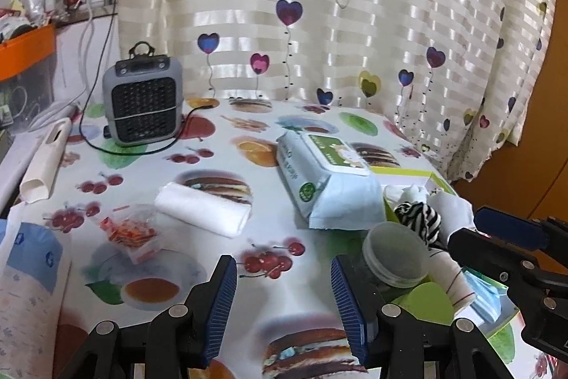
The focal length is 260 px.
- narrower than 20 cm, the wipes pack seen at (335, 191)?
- yes
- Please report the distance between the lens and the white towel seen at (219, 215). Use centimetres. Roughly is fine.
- 25 cm
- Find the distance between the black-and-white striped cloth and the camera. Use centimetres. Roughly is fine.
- 25 cm
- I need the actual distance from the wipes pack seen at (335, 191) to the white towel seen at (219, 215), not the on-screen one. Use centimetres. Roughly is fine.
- 12 cm
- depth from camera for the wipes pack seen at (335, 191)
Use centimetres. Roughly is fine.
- 27 cm
